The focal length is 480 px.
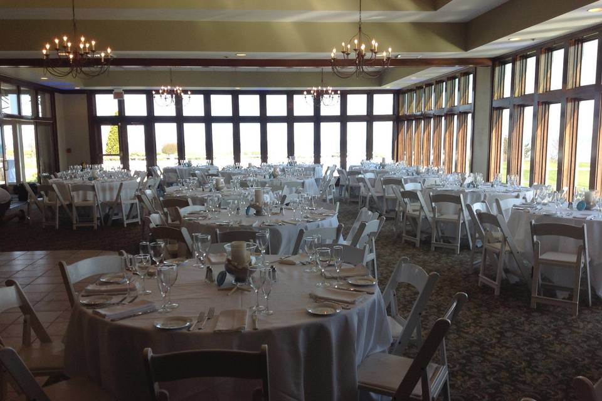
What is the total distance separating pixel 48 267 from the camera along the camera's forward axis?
6617 millimetres

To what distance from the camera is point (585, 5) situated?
6.26 metres

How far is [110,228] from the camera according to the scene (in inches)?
385

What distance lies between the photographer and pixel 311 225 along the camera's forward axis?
5.32 meters

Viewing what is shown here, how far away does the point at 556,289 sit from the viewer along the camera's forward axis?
521 cm

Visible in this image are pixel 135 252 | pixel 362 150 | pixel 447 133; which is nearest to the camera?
pixel 135 252

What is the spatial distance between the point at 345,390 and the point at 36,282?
492cm

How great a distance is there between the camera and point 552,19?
277 inches

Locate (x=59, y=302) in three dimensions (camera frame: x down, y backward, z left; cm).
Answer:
(109, -514, 257)

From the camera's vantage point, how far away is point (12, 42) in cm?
929

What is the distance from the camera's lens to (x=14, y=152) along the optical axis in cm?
1411

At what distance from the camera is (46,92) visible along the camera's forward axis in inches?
640

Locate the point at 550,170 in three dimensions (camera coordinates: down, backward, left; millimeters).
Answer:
(-566, -9156, -4748)

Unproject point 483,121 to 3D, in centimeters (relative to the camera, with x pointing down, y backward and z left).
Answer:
(-184, -1127, -426)

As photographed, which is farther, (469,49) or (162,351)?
(469,49)

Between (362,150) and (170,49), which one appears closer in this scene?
(170,49)

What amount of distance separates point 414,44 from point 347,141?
8.69 metres

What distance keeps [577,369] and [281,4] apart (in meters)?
7.04

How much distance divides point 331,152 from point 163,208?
36.8 feet

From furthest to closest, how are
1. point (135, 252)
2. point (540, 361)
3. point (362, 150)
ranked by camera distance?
point (362, 150), point (135, 252), point (540, 361)

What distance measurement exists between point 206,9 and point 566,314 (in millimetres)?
7064

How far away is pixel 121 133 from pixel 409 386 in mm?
17440

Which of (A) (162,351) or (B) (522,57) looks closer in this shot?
(A) (162,351)
